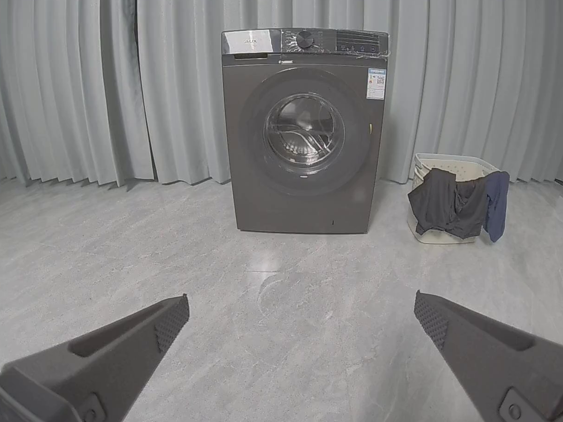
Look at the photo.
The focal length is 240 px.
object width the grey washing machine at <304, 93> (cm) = 58
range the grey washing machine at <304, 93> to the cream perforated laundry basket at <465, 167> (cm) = 88
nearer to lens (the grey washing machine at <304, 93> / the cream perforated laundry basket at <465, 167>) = grey washing machine
